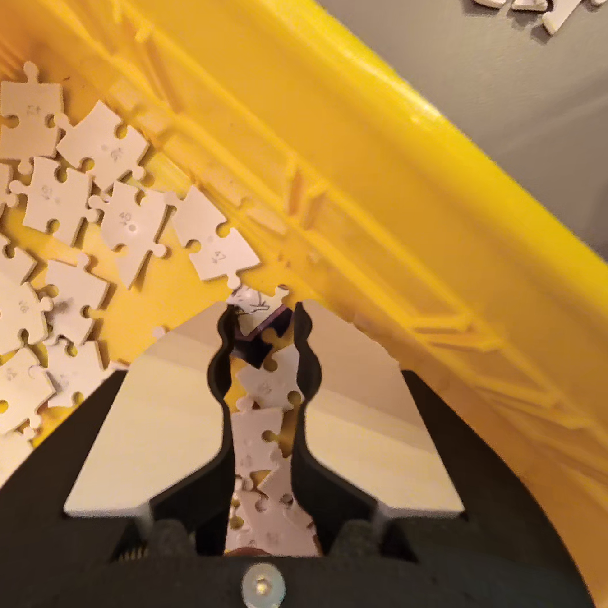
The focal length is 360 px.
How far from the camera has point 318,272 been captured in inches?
4.86

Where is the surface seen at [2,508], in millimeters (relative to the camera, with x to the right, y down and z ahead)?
(-52, 35, 54)

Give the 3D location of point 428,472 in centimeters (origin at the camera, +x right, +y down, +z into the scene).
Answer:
(2.3, 3.2, 6.8)

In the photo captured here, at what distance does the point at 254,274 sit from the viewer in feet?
0.48

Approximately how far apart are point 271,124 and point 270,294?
82mm

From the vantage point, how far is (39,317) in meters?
0.14

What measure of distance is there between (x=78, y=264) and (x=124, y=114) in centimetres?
6.0

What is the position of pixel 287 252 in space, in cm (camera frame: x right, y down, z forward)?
(-0.7, -1.7, 13.0)

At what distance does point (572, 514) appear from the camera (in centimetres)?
12.4

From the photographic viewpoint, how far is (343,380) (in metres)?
0.09

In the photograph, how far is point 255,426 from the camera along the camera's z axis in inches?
5.58

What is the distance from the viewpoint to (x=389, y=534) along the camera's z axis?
2.39 inches

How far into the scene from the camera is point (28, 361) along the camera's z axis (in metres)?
0.14

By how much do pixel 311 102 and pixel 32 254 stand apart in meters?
0.14

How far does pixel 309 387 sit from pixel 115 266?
0.10 meters

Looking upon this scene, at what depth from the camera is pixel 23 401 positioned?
0.14m

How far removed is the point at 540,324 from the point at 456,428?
29 millimetres
